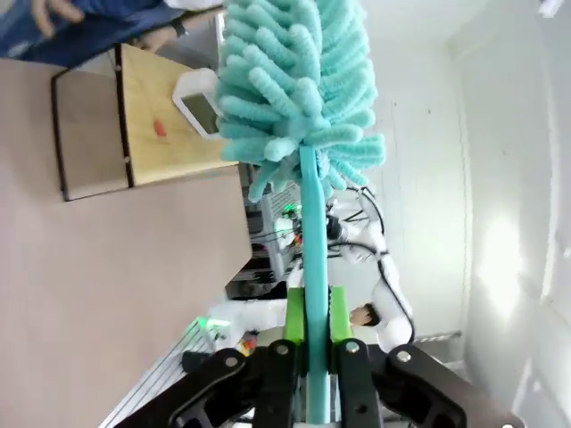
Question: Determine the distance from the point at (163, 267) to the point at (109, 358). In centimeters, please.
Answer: Best guess: 25.9 cm.

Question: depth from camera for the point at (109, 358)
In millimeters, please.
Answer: Roughly 482 mm.

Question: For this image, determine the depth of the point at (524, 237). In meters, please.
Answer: Somewhere near 2.241 m.

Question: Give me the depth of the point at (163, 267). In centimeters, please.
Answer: 69.6 cm from the camera.

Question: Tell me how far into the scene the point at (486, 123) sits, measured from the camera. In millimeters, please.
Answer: I'd say 2693 mm.

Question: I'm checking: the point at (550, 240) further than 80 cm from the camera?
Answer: yes

